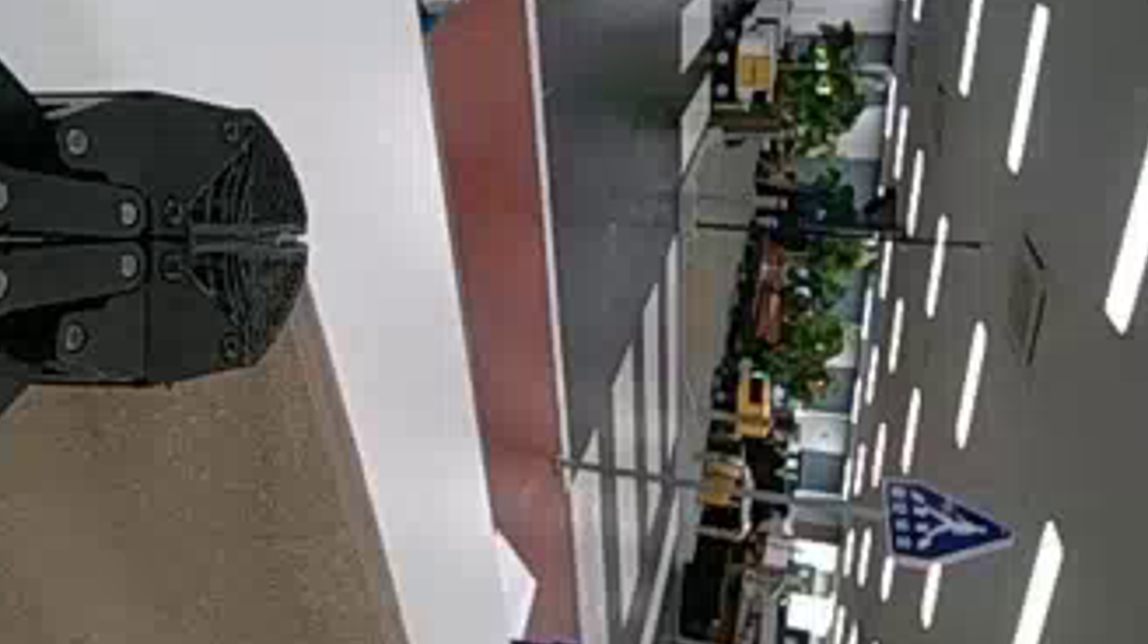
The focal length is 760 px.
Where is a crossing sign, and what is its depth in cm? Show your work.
Location: (939, 530)
Endpoints: (887, 523), (999, 523)
Size in pixels = 999 - 887 = 112 px
Physical size ≈ 47.3 cm
Depth = focal length * physical size / size in pixels = 760 * 47.3 / 112 = 321.0 cm
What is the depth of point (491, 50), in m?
2.81
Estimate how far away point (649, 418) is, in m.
6.26
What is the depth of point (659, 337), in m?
6.46
